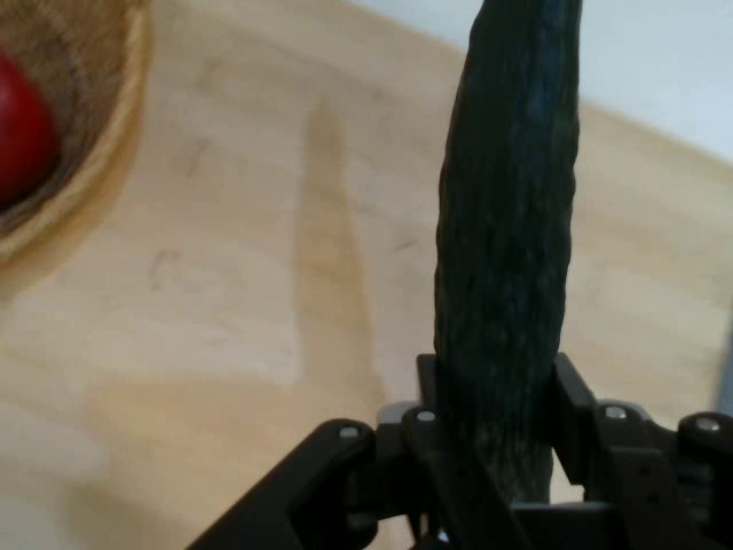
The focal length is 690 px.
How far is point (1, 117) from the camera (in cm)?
32.0
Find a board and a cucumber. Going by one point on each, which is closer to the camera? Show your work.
Board: pixel (229, 297), depth ≈ 33.9 cm
Cucumber: pixel (511, 252), depth ≈ 15.2 cm
Compare the depths: 15.2 < 33.9
Closer to the camera: cucumber
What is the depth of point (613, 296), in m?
0.38
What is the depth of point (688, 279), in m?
0.39
